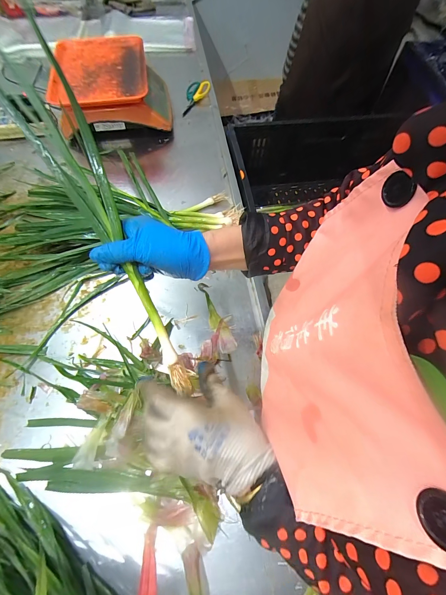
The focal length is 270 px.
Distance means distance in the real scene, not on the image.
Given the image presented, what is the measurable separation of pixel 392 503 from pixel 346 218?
21.4 centimetres

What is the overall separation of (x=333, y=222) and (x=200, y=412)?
0.24 m

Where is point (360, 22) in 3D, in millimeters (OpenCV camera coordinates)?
(376, -750, 744)

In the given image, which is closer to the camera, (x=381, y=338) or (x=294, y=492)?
(x=381, y=338)

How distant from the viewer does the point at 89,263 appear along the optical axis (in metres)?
0.57

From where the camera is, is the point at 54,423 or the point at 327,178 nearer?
the point at 54,423

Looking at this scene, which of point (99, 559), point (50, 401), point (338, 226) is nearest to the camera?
point (338, 226)

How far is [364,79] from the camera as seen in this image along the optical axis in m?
0.88

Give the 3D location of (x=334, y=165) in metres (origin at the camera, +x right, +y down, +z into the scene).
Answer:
(0.373, -0.441, 0.915)

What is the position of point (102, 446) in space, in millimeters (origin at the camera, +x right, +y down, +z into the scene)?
(-188, 233, 426)

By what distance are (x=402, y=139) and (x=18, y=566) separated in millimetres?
631

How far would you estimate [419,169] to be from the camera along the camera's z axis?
0.507 feet

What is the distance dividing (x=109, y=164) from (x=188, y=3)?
88.4 cm

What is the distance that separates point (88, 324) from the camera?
0.54m

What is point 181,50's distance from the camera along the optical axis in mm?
944

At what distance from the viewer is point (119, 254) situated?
0.30m

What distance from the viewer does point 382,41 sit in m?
0.80

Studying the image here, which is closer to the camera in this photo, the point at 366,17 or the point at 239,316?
the point at 239,316

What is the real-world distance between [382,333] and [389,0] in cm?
102.5

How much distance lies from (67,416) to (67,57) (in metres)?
0.89

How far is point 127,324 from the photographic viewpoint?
531 mm

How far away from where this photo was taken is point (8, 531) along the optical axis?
38.3 cm

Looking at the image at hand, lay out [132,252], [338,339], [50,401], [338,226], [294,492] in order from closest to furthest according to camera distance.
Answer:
[338,339], [294,492], [338,226], [132,252], [50,401]
